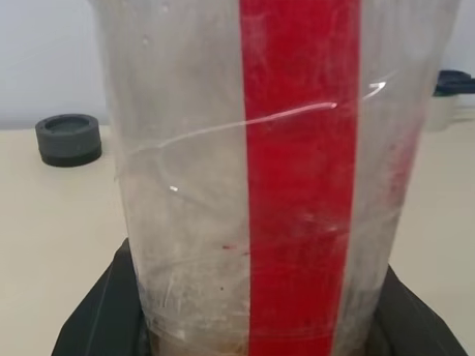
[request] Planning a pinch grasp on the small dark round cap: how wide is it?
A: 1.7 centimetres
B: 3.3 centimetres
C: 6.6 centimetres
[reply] C
